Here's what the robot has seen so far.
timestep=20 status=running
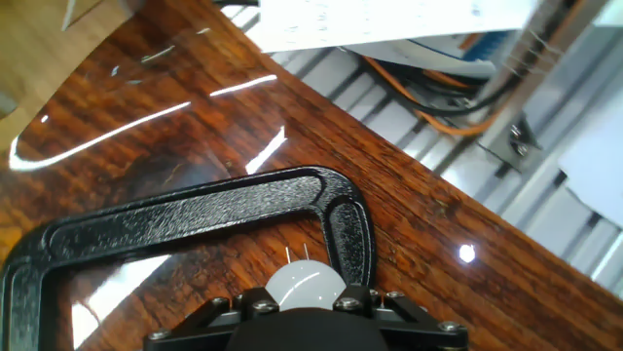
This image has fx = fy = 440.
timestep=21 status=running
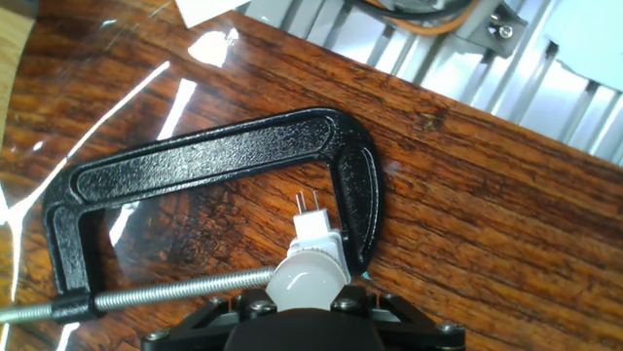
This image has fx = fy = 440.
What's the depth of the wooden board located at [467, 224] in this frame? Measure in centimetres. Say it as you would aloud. thirty-five centimetres
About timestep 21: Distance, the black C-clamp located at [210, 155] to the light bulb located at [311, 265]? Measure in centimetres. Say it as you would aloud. seventeen centimetres
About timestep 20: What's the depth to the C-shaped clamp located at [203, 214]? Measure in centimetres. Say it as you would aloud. thirty-six centimetres
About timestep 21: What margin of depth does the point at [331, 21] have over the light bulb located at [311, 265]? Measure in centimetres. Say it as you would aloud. thirteen centimetres
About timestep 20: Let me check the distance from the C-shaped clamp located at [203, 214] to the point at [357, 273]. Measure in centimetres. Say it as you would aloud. thirteen centimetres
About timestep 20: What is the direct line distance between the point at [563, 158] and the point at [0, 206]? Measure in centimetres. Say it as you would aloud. forty-nine centimetres
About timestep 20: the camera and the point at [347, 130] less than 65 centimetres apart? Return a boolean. true
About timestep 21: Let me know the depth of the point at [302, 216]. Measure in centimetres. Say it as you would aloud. thirty-six centimetres
